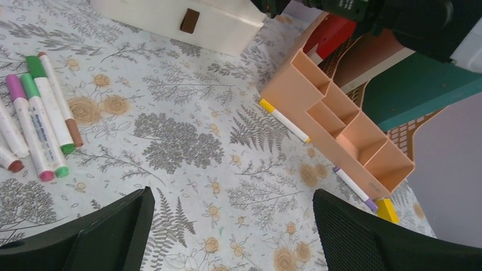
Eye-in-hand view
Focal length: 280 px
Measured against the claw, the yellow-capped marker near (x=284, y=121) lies right.
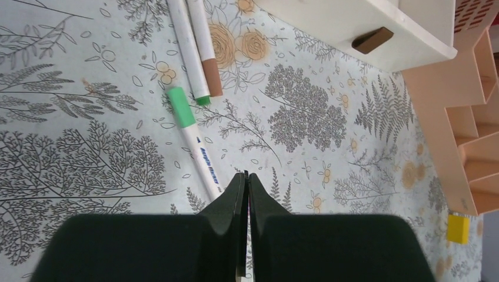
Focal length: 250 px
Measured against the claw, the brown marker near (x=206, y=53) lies left.
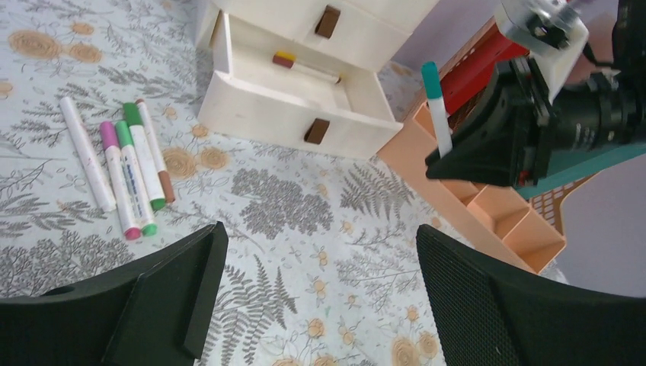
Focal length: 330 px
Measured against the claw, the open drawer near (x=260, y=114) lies left.
